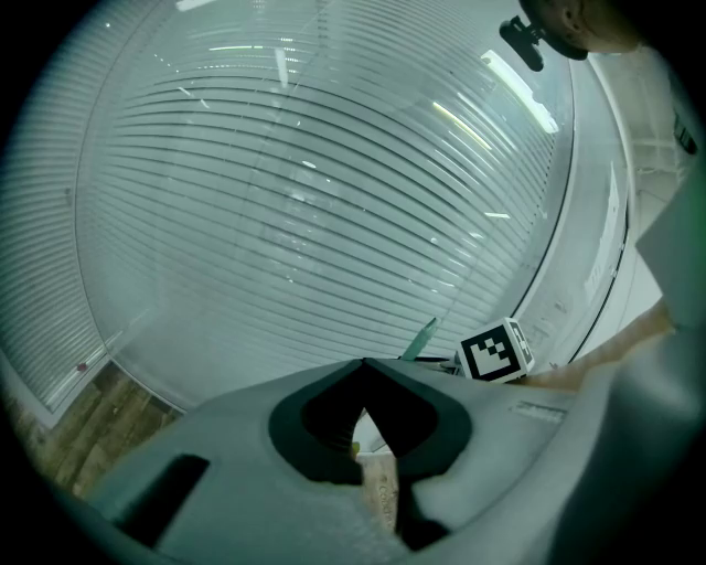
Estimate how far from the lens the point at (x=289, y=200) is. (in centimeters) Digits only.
20.0

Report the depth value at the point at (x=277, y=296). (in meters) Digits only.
0.249

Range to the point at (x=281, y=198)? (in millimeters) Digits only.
198

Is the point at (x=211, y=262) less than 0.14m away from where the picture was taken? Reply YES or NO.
NO

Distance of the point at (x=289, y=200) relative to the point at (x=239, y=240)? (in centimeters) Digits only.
9.3

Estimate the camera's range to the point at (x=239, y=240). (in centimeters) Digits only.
20.9

